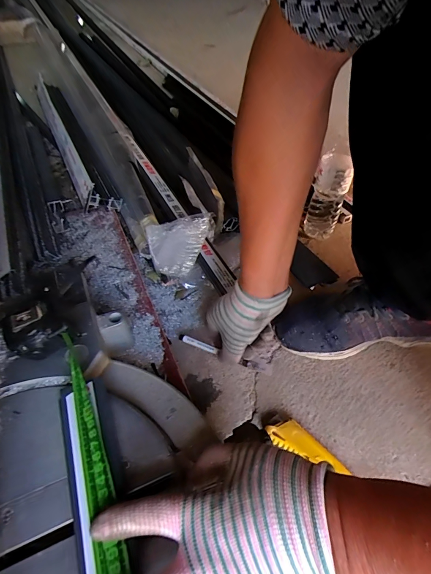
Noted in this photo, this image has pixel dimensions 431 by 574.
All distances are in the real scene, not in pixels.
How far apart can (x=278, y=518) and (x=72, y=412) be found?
0.676 feet

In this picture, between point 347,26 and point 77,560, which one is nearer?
point 347,26

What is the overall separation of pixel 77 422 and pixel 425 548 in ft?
0.911

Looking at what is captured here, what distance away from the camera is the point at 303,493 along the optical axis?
0.755 feet

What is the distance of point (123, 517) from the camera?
0.798ft

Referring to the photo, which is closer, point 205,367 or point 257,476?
point 257,476

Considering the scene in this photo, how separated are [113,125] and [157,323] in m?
0.613

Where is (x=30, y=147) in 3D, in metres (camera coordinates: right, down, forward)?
(-0.481, -0.363, 0.868)

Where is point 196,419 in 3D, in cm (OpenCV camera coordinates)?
(-2.0, 13.8, 34.8)

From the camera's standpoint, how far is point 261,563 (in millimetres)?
215

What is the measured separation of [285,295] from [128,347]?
0.731 feet

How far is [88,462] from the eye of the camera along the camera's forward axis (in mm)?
285

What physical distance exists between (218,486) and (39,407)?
7.94 inches

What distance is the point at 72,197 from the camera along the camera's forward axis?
2.493 ft

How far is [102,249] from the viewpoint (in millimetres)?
608

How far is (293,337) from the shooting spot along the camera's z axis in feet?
1.640

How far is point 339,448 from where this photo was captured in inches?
16.52

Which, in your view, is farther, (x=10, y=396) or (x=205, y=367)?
(x=205, y=367)

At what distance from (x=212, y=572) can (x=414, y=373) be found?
1.360 ft

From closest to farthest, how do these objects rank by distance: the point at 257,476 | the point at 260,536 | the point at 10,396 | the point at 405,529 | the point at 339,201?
the point at 405,529 → the point at 260,536 → the point at 257,476 → the point at 10,396 → the point at 339,201

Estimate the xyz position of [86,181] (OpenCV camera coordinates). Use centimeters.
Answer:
(-25.6, -21.0, 66.2)

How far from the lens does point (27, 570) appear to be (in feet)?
0.837

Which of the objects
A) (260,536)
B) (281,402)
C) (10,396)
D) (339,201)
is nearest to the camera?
(260,536)
